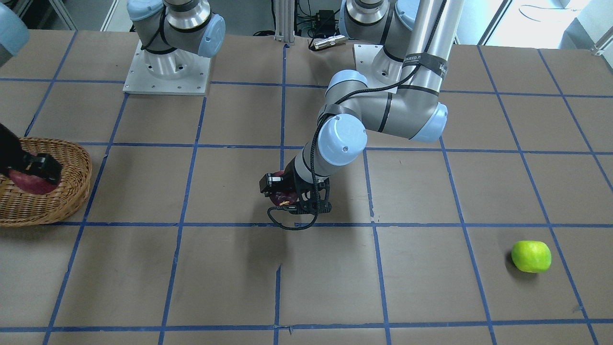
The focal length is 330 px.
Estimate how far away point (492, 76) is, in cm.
115.8
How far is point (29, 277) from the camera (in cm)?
76.0
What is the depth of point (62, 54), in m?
1.111
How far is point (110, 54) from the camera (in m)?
1.125
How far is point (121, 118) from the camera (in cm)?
99.4
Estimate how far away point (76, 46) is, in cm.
114.3
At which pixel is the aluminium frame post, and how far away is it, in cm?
(284, 9), 108.9 cm
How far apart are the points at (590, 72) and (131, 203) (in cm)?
156.6
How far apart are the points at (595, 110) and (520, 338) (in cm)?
81.9
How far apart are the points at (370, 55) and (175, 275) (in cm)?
92.1
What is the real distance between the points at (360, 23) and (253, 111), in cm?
40.1
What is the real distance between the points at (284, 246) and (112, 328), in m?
0.408
